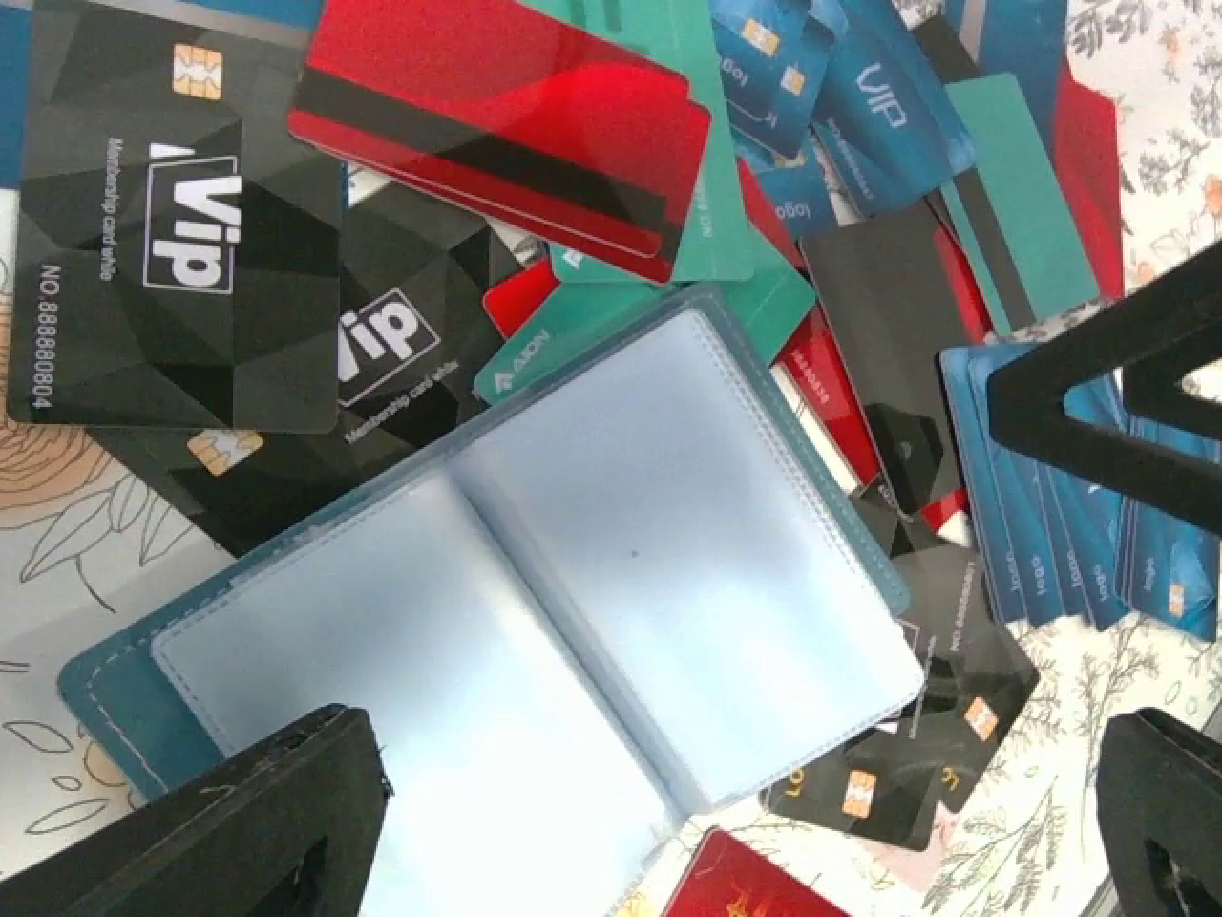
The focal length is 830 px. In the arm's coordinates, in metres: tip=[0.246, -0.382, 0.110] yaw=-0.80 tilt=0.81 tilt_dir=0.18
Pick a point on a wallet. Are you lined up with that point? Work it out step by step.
Wallet: at (590, 600)
Going straight down, the gripper lands at: (530, 702)
Gap right in the picture ≈ 0.010 m
Gap up in the picture ≈ 0.021 m
Picture right, in the arm's axes = (cos(yaw), sin(yaw)) = (cos(-0.80), sin(-0.80)) = (0.697, -0.717)
Picture up, in the arm's axes = (-sin(yaw), cos(yaw)) = (0.717, 0.697)
Move = gap right · picture right + gap up · picture up = 0.010 · (0.697, -0.717) + 0.021 · (0.717, 0.697) = (0.022, 0.007) m
Target = tip + move = (0.246, -0.382) + (0.022, 0.007) = (0.268, -0.375) m
Length of the move = √(0.022² + 0.007²) = 0.023 m
Lined up (within 0.02 m)? 0.023 ≥ 0.02, so no
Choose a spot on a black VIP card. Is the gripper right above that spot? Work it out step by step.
Black VIP card: at (180, 205)
Going straight down, the gripper lands at: (530, 702)
Gap right in the picture ≈ -0.074 m
Gap up in the picture ≈ 0.098 m
Picture right, in the arm's axes = (cos(yaw), sin(yaw)) = (cos(-0.80), sin(-0.80)) = (0.697, -0.717)
Picture up, in the arm's axes = (-sin(yaw), cos(yaw)) = (0.717, 0.697)
Move = gap right · picture right + gap up · picture up = -0.074 · (0.697, -0.717) + 0.098 · (0.717, 0.697) = (0.019, 0.121) m
Target = tip + move = (0.246, -0.382) + (0.019, 0.121) = (0.265, -0.261) m
Length of the move = √(0.019² + 0.121²) = 0.122 m
Lined up (within 0.02 m)? 0.122 ≥ 0.02, so no
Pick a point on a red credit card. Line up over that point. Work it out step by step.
Red credit card: at (472, 96)
Going straight down, the gripper lands at: (530, 702)
Gap right in the picture ≈ -0.019 m
Gap up in the picture ≈ 0.137 m
Picture right, in the arm's axes = (cos(yaw), sin(yaw)) = (cos(-0.80), sin(-0.80)) = (0.697, -0.717)
Picture up, in the arm's axes = (-sin(yaw), cos(yaw)) = (0.717, 0.697)
Move = gap right · picture right + gap up · picture up = -0.019 · (0.697, -0.717) + 0.137 · (0.717, 0.697) = (0.085, 0.109) m
Target = tip + move = (0.246, -0.382) + (0.085, 0.109) = (0.331, -0.273) m
Length of the move = √(0.085² + 0.109²) = 0.138 m
Already lined up (within 0.02 m)? 0.138 ≥ 0.02, so no
